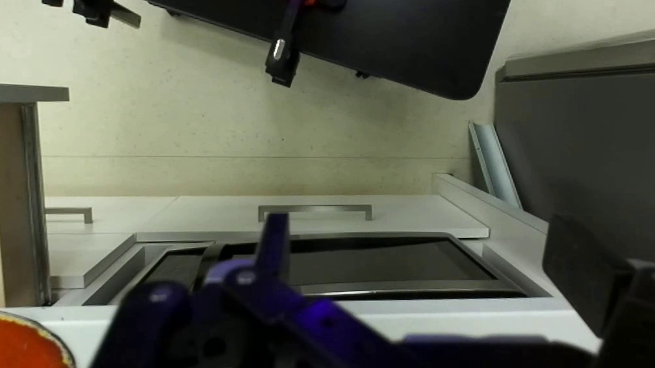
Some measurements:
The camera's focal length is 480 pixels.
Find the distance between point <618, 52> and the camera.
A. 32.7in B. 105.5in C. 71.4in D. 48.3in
A
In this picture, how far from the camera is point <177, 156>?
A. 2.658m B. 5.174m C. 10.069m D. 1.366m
D
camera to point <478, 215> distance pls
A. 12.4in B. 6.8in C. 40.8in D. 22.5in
C
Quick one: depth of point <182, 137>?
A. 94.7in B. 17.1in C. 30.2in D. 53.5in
D
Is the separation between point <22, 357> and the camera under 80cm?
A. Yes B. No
A
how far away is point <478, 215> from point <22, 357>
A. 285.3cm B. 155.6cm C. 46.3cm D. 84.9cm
D
